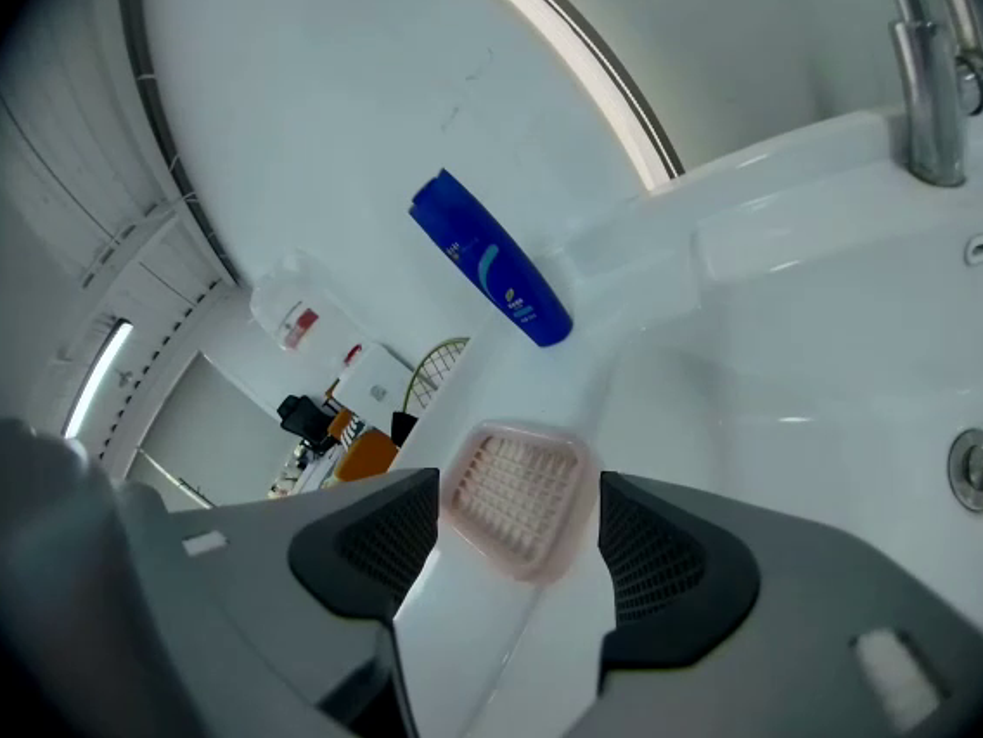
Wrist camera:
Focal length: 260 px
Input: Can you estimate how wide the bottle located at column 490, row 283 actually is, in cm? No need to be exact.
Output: 5 cm
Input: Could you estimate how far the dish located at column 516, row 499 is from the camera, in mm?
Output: 158 mm
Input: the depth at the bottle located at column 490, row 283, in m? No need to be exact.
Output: 0.22 m
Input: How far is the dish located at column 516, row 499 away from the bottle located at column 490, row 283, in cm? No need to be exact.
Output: 17 cm
